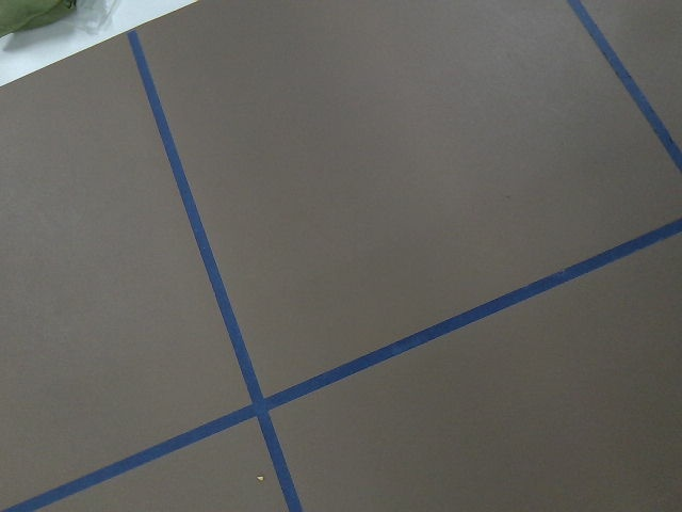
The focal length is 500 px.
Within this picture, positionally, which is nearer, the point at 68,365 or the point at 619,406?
the point at 619,406

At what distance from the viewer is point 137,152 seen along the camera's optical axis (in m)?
0.470

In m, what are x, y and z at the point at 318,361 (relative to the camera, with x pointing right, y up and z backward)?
(-0.019, -0.083, -0.404)

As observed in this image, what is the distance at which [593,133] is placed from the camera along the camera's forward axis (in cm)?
42.8

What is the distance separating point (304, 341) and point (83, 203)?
24.8cm

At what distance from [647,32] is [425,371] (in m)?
0.366

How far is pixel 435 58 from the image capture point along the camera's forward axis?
462mm

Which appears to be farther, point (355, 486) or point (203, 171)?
point (203, 171)

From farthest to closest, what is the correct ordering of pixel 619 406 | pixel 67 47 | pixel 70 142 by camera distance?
pixel 67 47 → pixel 70 142 → pixel 619 406

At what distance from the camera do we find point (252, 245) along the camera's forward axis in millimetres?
435

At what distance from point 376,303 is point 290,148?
16.4 cm

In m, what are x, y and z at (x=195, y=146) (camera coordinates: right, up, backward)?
(-0.137, 0.105, -0.465)

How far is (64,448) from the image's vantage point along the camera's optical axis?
408 mm

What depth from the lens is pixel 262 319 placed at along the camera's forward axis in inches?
16.44

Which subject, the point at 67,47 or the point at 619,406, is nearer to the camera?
the point at 619,406

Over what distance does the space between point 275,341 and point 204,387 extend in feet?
0.228

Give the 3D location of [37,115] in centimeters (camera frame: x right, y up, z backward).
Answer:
(-30.3, 14.3, -49.2)

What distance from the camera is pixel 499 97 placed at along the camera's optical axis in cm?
44.5

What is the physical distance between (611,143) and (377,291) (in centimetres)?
23.7

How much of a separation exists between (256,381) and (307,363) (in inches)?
1.75

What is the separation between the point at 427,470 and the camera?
37.5 cm

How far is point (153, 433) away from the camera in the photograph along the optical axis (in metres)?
0.404

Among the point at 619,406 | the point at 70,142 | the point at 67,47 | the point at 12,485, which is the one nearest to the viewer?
the point at 619,406
